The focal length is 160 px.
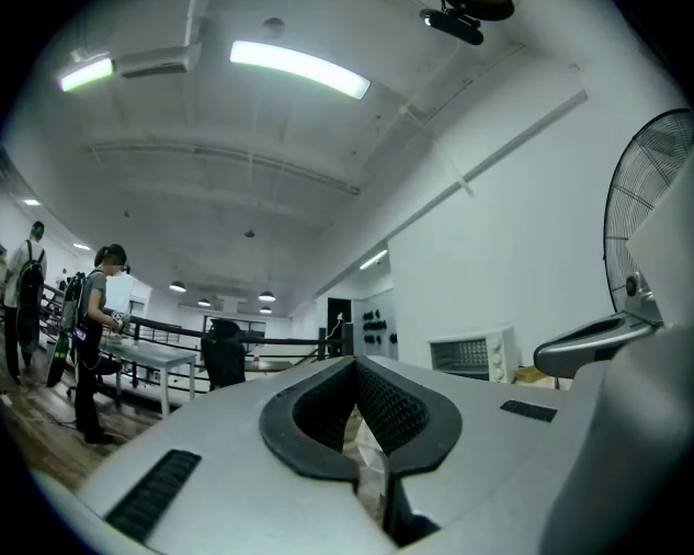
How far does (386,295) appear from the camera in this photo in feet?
15.125

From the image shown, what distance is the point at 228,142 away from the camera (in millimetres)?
1623

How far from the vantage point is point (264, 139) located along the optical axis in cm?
174.5

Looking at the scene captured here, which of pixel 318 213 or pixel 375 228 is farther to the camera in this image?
pixel 318 213

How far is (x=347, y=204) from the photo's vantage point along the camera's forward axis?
121.06 inches

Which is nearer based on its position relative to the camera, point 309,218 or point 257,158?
point 257,158

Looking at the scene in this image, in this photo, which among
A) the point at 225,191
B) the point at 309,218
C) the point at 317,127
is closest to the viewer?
the point at 317,127

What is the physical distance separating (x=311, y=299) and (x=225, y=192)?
335.7cm

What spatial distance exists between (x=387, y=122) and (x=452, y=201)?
126.4 centimetres

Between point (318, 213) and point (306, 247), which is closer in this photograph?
point (318, 213)

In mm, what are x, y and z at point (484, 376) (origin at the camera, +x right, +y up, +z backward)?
(604, -445, -545)

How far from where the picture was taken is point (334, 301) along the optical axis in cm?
525.2

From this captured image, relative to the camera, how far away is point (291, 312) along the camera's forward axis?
609.5cm

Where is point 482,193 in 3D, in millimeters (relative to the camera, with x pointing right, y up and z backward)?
(988, 612, -926)

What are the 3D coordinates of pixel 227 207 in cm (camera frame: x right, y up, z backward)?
(-250.2, 144.7, -290.5)

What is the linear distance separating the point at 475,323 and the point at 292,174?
2.872m

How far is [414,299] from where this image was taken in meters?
1.409

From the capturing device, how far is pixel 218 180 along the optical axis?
7.587 feet

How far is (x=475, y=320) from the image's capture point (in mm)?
907

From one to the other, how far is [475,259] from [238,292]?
763.9 cm

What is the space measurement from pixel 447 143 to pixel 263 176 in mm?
2726

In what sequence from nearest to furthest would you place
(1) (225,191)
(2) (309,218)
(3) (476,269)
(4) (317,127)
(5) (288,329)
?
(3) (476,269) < (4) (317,127) < (1) (225,191) < (2) (309,218) < (5) (288,329)

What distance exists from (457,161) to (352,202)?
2.020m
